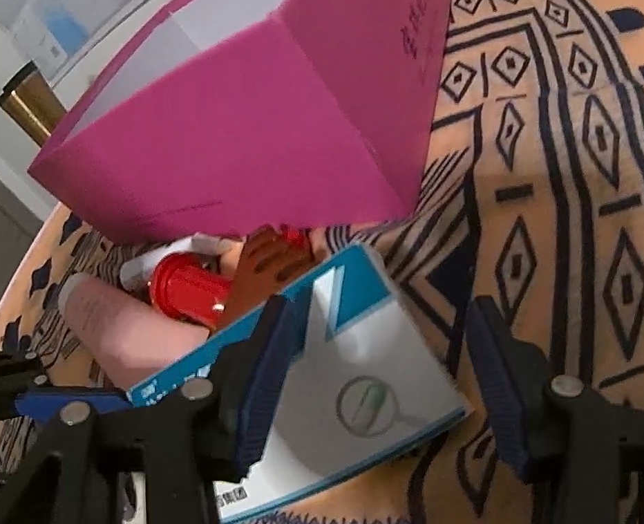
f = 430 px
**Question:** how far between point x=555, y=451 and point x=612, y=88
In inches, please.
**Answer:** 6.1 inches

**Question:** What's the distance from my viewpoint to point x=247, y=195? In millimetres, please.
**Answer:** 204 millimetres

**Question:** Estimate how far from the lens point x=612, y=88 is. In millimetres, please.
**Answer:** 138 millimetres

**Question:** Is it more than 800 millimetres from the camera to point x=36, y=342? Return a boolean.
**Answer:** False

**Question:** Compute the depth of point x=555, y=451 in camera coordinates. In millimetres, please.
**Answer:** 62 millimetres

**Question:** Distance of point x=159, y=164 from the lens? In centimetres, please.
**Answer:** 20.2 centimetres

